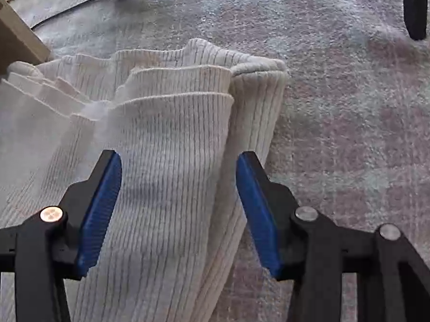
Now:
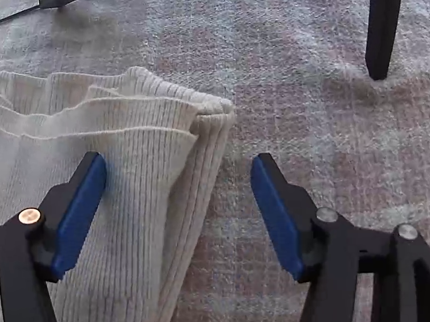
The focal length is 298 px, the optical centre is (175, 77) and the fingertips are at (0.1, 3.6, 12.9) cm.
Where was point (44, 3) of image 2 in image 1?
out of view
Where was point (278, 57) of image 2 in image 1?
[325, 23]
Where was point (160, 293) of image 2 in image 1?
[210, 259]
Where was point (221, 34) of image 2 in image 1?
[272, 7]
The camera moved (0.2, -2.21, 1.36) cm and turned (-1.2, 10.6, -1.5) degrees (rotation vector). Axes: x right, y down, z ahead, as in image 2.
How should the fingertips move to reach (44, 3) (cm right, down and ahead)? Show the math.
Same point in image 1: out of view, so can't triangulate
Depth ≈ 21.6 cm
Right of the camera ≈ -10.5 cm
Down from the camera ≈ -5.9 cm
Offset = (right, down, depth) − fingertips = (-10.5, -5.9, 21.6) − (0.1, 3.6, 12.9) = (-10.6, -9.5, 8.7) cm
Between the fingers? no
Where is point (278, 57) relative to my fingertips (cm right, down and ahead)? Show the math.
Same point in image 1: (325, 23)
Lens distortion: too large to triangulate
Depth ≈ 15.7 cm
Right of the camera ≈ 5.7 cm
Down from the camera ≈ -1.1 cm
Offset = (right, down, depth) − fingertips = (5.7, -1.1, 15.7) − (0.1, 3.6, 12.9) = (5.6, -4.7, 2.8) cm
Between the fingers? no
